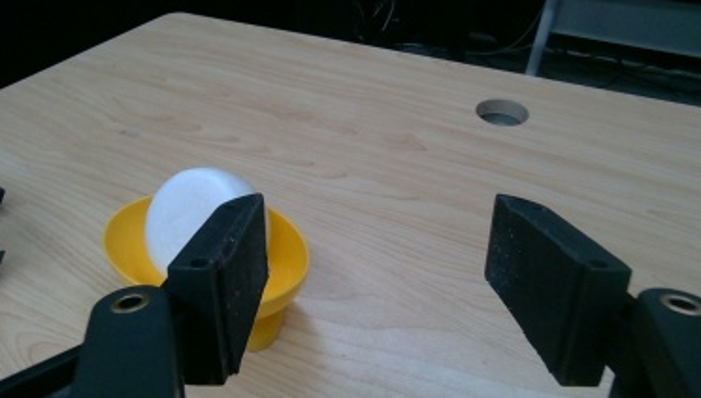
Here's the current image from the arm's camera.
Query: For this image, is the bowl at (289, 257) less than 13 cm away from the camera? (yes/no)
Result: No.
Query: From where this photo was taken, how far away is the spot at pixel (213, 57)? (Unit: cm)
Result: ~52.2 cm.
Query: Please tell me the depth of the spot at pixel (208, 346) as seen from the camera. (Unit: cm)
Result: ~7.0 cm.
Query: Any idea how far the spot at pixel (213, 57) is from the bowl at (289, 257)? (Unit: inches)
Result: ~15.4 in.
